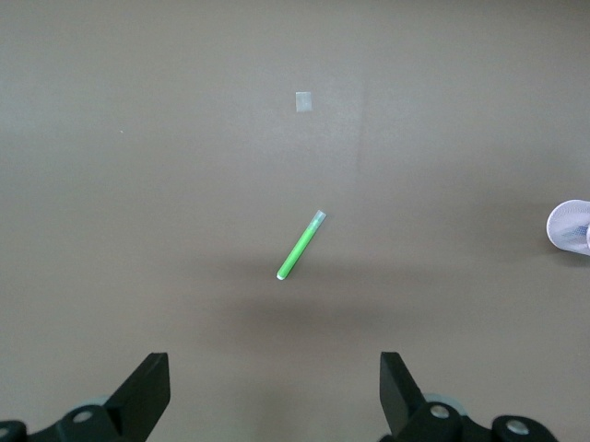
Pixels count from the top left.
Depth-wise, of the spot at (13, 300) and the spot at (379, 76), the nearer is the spot at (379, 76).
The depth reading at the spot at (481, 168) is 21.9 inches.
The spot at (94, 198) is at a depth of 23.7 inches.
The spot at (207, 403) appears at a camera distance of 25.0 inches.
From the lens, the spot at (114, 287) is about 24.4 inches away.
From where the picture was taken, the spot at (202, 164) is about 23.0 inches away.
